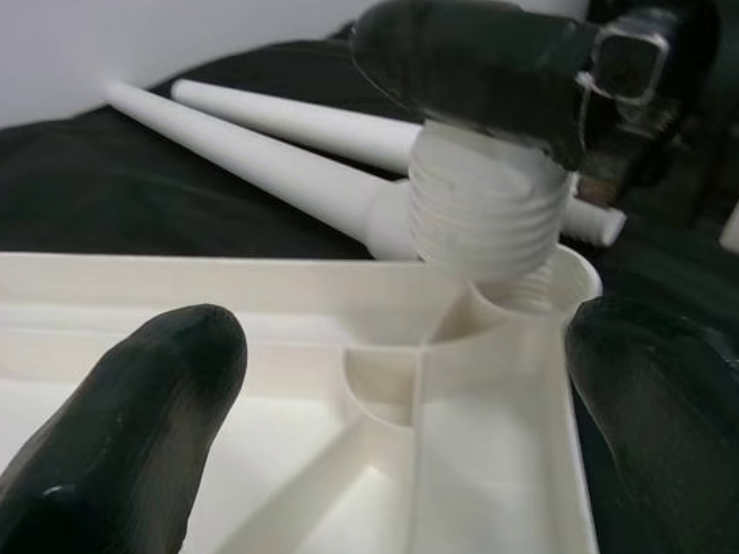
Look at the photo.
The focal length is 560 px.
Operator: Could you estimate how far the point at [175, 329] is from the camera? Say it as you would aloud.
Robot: eight centimetres
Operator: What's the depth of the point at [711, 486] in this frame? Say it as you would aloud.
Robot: six centimetres
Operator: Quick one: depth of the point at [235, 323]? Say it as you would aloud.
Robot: ten centimetres
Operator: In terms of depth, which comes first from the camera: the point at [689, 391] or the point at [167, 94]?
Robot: the point at [689, 391]
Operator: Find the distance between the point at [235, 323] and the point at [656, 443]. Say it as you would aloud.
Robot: seven centimetres
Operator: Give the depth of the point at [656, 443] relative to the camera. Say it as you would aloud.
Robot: seven centimetres
